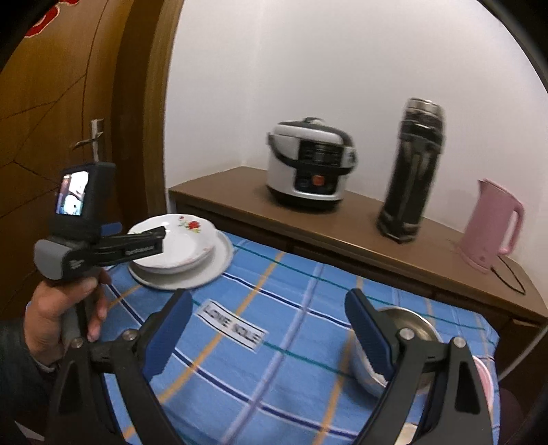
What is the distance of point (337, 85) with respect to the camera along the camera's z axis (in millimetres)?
560

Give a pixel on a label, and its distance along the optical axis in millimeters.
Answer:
[235,325], 251 millimeters

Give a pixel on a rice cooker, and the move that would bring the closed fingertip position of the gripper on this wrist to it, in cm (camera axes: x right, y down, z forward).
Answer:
(312, 164), offset (9.0, -18.2, 28.5)

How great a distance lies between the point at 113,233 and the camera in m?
0.249

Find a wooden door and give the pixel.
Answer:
(51, 103)

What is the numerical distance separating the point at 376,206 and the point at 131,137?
736mm

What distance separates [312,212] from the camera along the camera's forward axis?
0.482 m

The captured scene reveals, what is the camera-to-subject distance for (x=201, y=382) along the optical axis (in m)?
0.174

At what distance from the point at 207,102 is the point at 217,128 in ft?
0.340

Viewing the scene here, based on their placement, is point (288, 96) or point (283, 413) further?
point (288, 96)

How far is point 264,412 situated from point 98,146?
2.338 ft

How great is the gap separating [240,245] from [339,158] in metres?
0.284

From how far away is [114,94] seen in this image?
14.74 inches

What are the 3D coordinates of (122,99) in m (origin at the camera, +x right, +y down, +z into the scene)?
(-0.395, -0.363, 0.370)

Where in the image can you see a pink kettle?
(490, 226)

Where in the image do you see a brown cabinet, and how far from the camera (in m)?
[240, 192], 0.552 m

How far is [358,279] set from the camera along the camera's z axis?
353mm

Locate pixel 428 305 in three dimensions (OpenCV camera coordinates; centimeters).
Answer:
(30.3, 13.6, 29.3)

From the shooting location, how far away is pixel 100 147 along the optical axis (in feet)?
1.401

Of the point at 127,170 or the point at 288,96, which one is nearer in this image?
the point at 127,170

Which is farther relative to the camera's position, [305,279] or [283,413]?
[305,279]

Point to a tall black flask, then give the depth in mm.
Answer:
(411, 171), 326 mm

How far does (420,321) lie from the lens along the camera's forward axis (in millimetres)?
199
